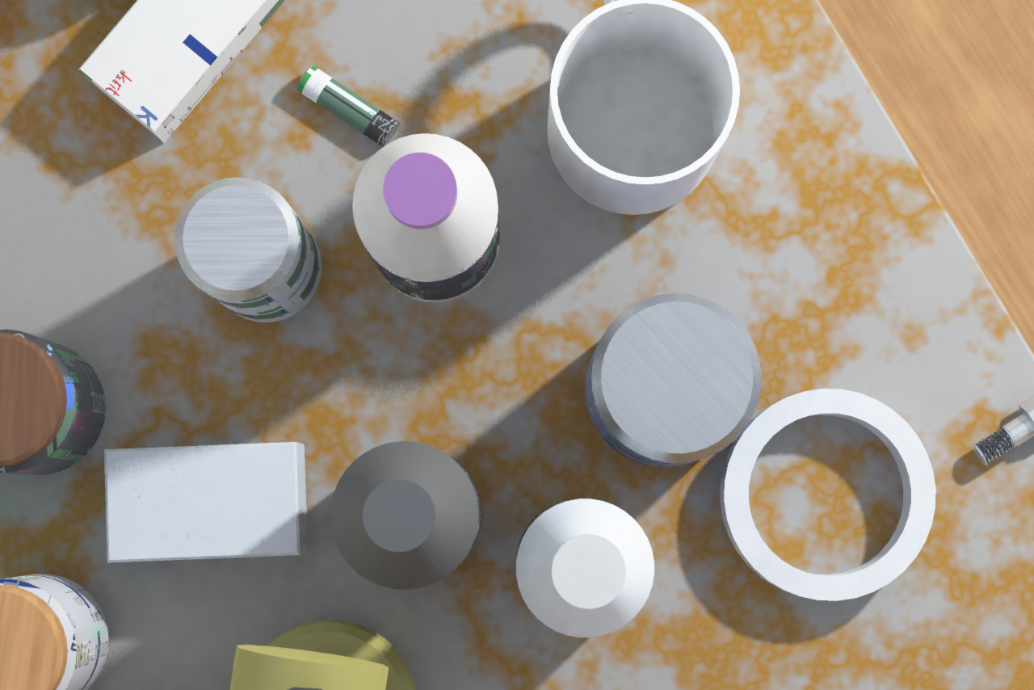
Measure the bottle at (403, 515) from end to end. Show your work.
Actual size ≈ 6.3 cm
Edges: (356, 570), (453, 459)
Apparent size = sqrt((453 - 356)^2 + (570 - 459)^2) = 147 px
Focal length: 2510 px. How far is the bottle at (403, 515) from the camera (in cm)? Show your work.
Depth = focal length * actual size / apparent size = 2510 * 6.3 / 147 = 107.6 cm
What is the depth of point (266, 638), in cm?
118.9
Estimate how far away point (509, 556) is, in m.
1.19
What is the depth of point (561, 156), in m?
1.14
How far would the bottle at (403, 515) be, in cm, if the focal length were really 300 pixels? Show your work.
Depth = focal length * actual size / apparent size = 300 * 6.3 / 147 = 12.9 cm
